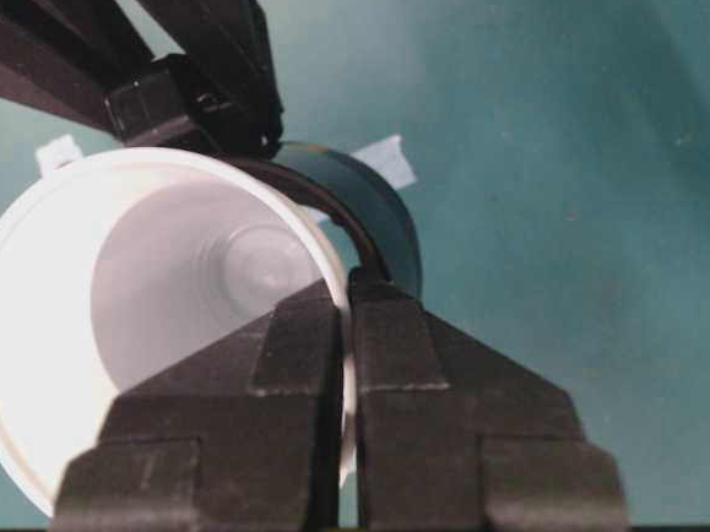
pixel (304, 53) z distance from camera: 0.28 m
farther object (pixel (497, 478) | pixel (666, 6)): pixel (666, 6)
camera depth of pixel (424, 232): 0.28 m
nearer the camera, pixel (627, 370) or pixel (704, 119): pixel (627, 370)
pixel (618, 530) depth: 0.08 m
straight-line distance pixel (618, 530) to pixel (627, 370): 0.02 m
